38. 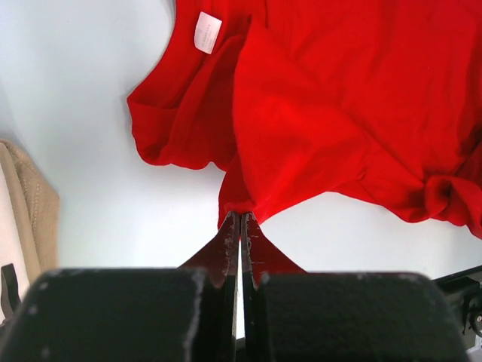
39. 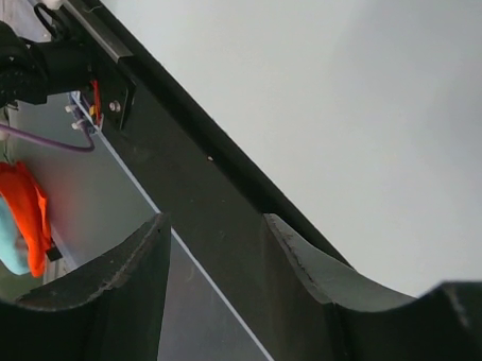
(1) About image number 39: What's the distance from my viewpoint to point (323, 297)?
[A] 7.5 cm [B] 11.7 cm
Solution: A
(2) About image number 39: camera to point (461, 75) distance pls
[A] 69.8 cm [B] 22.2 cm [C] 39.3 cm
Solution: B
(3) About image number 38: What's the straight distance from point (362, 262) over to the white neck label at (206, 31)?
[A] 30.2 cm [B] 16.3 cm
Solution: A
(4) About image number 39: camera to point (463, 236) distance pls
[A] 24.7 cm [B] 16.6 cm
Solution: A
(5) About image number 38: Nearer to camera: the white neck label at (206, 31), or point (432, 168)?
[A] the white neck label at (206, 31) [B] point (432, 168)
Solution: A
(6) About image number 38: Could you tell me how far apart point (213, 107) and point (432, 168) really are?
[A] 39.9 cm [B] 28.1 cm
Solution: B
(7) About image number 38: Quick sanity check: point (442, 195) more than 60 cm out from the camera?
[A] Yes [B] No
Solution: B
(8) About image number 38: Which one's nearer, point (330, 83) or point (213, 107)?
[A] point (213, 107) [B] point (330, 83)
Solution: A
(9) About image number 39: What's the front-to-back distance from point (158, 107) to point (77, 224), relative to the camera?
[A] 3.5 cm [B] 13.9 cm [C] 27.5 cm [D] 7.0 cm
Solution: C
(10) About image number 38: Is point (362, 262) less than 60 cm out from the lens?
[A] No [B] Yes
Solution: B
